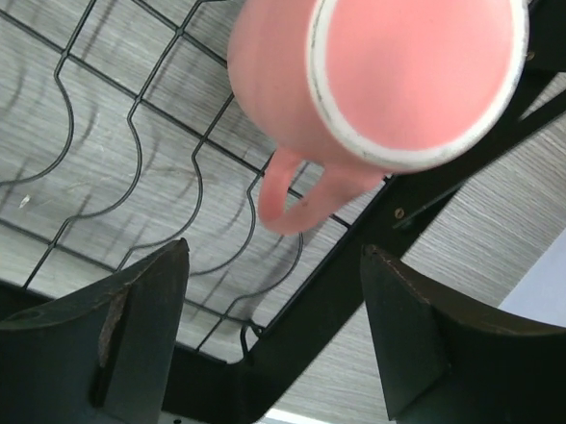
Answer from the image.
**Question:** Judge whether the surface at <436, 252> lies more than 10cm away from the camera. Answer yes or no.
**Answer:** yes

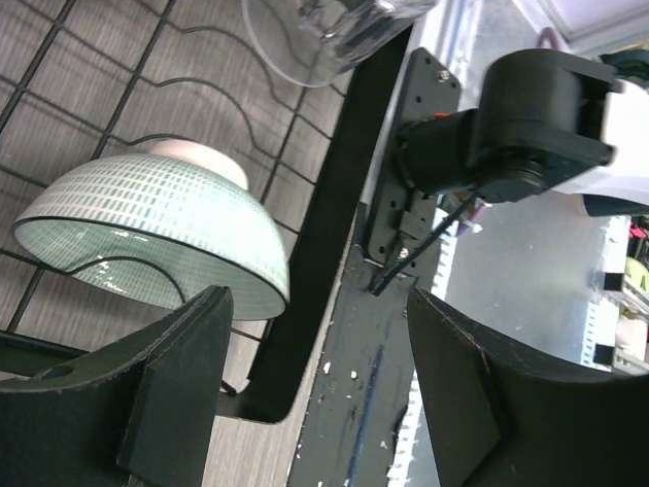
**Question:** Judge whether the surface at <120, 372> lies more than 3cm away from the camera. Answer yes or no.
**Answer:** yes

